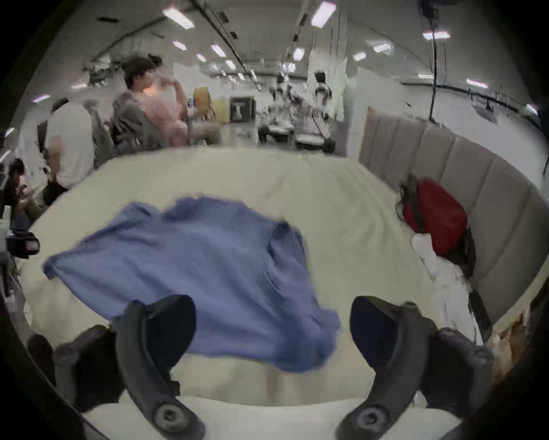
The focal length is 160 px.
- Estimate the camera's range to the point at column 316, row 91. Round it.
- Roughly 202 cm
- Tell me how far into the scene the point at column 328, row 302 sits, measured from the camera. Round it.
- Roughly 23 cm
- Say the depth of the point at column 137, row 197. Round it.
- Roughly 42 cm
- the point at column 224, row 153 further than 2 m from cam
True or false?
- False
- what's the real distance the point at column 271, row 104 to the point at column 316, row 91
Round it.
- Roughly 130 cm
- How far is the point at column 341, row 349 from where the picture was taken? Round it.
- Roughly 17 cm
